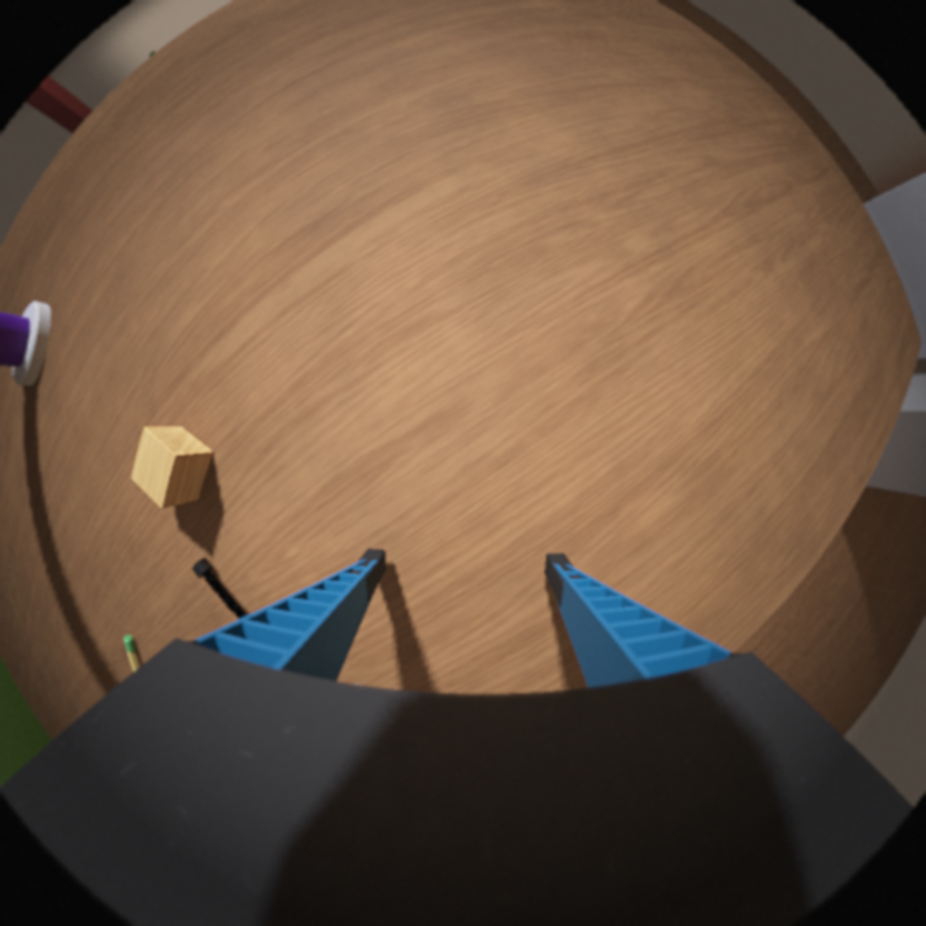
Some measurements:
The remaining forward travel before the fingers are even with point (523, 235) is 1.5 cm.
Looking down the gripper's axis, the fingertips are behind point (559, 351) by 1.3 cm.
Projected onto the approach axis, the distance from the fingertips to point (210, 205) comes to 1.5 cm.
In the gripper's frame, the bolt sits relative to its pointing line, up or down, at 1.8 cm down.
Getting the TCP in line with the cube takes 14.6 cm left and 4.8 cm up.
To point right at point (210, 205), the image-frame shift for the gripper is up.
The z-distance from the camera to the bolt is 16.3 cm.
